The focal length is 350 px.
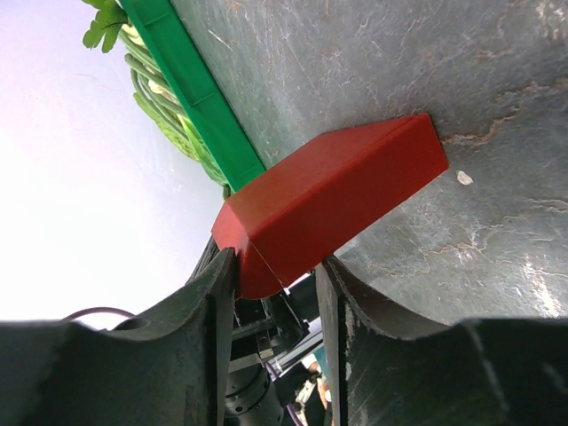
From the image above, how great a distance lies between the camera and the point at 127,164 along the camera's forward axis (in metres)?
0.75

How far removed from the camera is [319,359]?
0.77 m

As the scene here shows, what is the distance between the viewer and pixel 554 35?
0.08 meters

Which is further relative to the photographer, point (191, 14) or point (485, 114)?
point (191, 14)

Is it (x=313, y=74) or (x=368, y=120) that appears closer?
(x=368, y=120)

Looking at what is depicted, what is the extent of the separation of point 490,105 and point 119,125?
30.55 inches

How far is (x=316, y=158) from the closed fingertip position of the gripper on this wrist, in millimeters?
53

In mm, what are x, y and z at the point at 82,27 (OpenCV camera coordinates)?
(-409, -380, 703)

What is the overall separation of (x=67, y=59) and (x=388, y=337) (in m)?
0.86

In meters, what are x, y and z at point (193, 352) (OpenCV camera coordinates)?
(-0.017, 0.027, 0.067)

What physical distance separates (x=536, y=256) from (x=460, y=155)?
43 mm

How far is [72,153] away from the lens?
72.8 cm

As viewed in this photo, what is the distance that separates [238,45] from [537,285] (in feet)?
0.94

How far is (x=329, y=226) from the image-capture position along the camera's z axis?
0.13 metres

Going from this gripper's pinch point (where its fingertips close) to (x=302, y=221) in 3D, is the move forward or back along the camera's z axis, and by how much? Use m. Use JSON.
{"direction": "back", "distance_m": 0.022}

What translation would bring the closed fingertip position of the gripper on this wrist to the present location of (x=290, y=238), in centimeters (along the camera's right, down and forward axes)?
(0.5, -0.9, -2.2)

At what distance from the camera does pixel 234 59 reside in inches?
13.58

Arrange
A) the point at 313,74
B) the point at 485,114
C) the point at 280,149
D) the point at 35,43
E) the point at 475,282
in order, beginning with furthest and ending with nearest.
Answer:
the point at 35,43 > the point at 280,149 > the point at 313,74 > the point at 475,282 > the point at 485,114

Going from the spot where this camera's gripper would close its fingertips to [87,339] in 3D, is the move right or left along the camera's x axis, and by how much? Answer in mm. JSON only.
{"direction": "left", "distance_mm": 19}

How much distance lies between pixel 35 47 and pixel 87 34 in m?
0.40

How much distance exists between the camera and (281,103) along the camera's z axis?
0.935 feet

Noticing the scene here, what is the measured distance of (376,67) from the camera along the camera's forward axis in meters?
0.14

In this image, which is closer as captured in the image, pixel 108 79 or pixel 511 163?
pixel 511 163

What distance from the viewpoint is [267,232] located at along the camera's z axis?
126 mm

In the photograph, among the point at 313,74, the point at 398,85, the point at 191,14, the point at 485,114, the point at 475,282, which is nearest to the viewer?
the point at 485,114

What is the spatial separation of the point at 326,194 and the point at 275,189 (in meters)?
0.04

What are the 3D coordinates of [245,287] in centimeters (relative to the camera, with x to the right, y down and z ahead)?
(-1.4, 2.9, 13.3)
